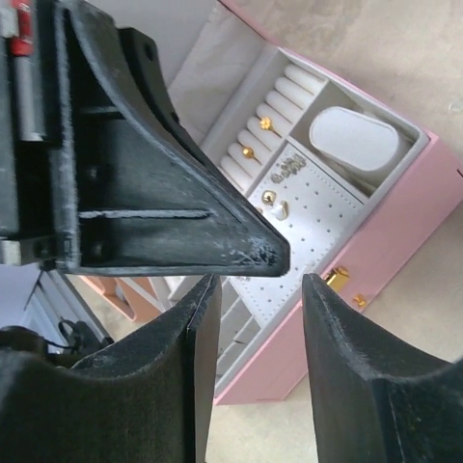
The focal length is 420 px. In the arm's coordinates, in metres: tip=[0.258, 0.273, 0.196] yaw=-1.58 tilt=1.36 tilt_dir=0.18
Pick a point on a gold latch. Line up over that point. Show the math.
Gold latch: at (338, 275)
Where the gripper would land: (444, 340)
Error right in the image ≈ -0.034 m
Error up in the image ≈ 0.035 m
Image right, in the arm's axes = (cos(yaw), sin(yaw)) = (cos(-1.58), sin(-1.58)) = (-0.009, -1.000)
Image up, in the arm's axes = (-sin(yaw), cos(yaw)) = (1.000, -0.009)
Move = error right × image right + error up × image up = -0.034 × (-0.009, -1.000) + 0.035 × (1.000, -0.009) = (0.035, 0.034) m
Goal = tip + move = (0.258, 0.273) + (0.035, 0.034) = (0.293, 0.307) m
Length of the move = √(0.035² + 0.034²) = 0.049 m
Lined up already (within 0.02 m)? 0.049 ≥ 0.02, so no
